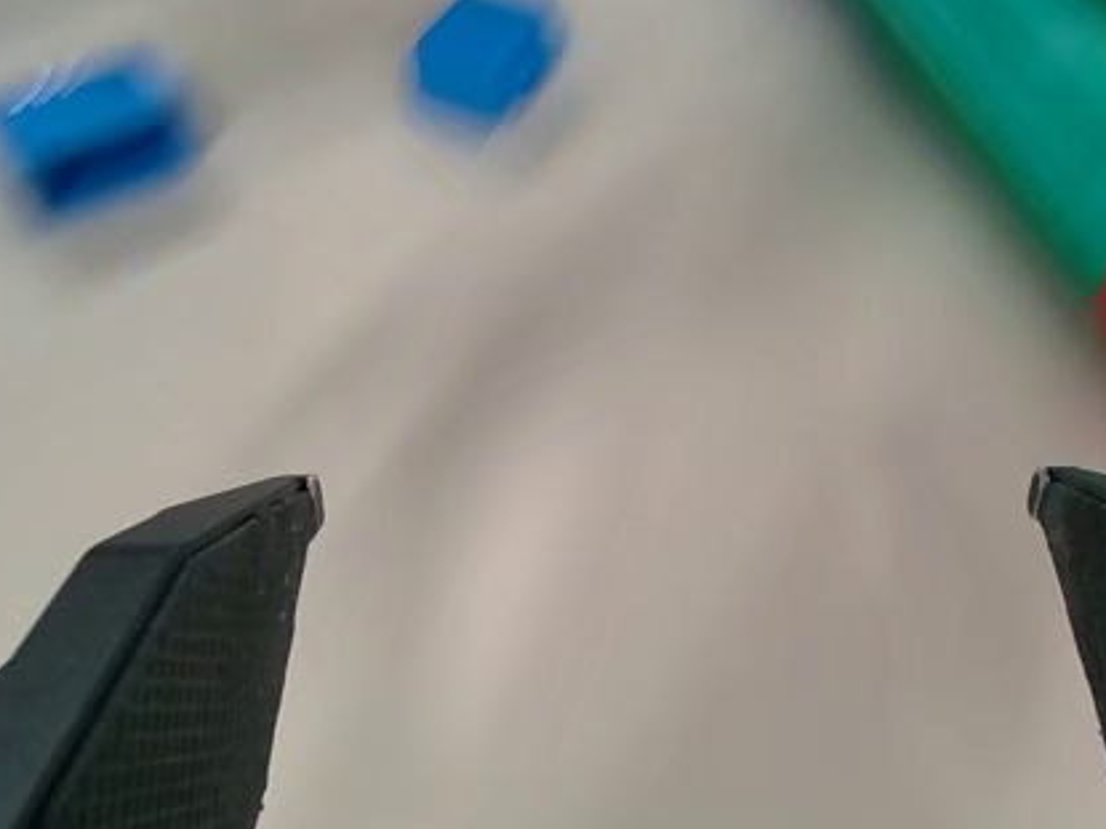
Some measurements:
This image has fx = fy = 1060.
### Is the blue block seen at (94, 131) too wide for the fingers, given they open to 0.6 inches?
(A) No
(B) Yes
B

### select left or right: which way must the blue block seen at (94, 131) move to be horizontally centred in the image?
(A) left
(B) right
B

